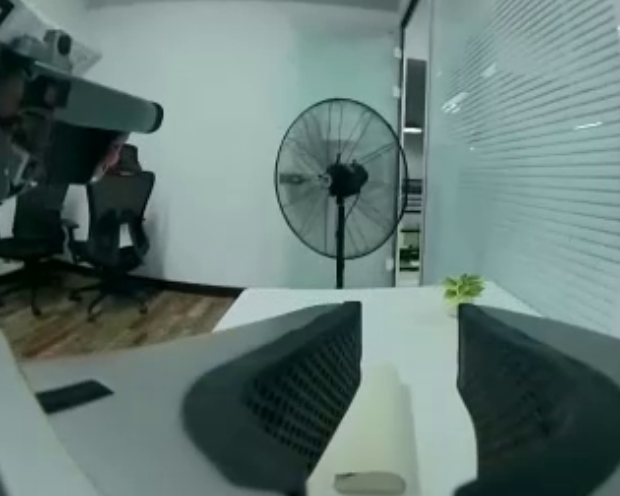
### I'm trying to figure out how much farther back the surface at (266,227) is than the surface at (329,243). Any idea in cm? Roughly is fine. Don't use digits.
Eighty-two centimetres.

### How far into the scene is the surface at (278,280), counting from the camera in cm? Roughly is fine. Don't use digits.
Two hundred fifty-three centimetres.

### closest to cam between the surface at (426,268) and the surface at (199,56)?
The surface at (426,268).

### How much distance separates the camera from the surface at (402,258) in cm? Roughly is fine. Don't use digits.
Two hundred thirty-eight centimetres.

### From the camera, how far is the surface at (248,97) in cm? Roughly is fine. Don't use digits.
Two hundred nineteen centimetres.

### If I drew a straight line from the surface at (199,56) to the surface at (278,280), how long would it be in cm? Roughly is fine. Don't use digits.
One hundred ninety-three centimetres.

